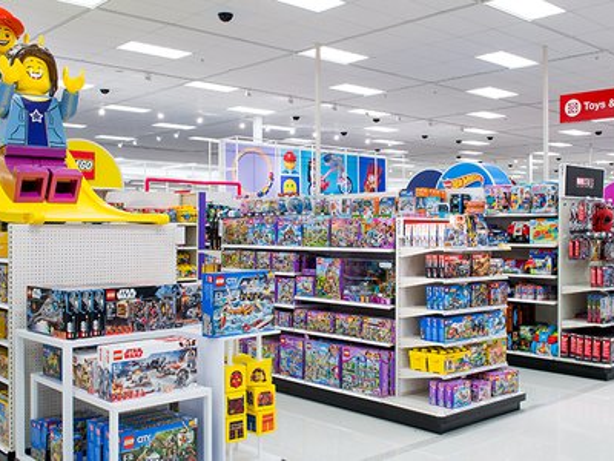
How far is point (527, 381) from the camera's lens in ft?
24.3

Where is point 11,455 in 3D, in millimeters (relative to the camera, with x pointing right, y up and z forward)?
(-1878, -1430, 4503)

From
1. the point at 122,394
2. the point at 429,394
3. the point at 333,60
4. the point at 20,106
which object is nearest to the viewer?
the point at 122,394

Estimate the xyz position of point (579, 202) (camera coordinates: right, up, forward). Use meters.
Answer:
(3.04, 0.32, 7.78)

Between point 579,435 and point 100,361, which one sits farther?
point 579,435

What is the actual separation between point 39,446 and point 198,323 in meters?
1.18

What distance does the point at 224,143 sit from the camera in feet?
45.6

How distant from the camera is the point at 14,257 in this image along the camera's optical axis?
4400 millimetres

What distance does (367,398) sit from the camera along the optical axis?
6038 millimetres

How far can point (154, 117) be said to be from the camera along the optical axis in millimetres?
15601

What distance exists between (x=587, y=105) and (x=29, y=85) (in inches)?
265

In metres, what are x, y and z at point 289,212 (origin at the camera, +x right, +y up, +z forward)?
(-0.19, 0.19, 7.56)

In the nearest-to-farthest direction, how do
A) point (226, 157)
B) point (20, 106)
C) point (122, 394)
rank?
point (122, 394) → point (20, 106) → point (226, 157)

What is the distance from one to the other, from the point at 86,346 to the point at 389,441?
2476 millimetres

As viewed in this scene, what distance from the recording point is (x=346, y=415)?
6.10 m

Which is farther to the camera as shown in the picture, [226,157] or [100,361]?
[226,157]

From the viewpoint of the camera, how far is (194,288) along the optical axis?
14.7 ft

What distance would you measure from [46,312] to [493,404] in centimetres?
374

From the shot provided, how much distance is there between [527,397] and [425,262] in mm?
1913

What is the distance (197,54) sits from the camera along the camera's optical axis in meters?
9.99

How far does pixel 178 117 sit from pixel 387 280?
34.8 ft

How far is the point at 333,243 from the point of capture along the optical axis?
21.4 feet

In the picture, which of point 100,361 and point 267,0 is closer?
point 100,361
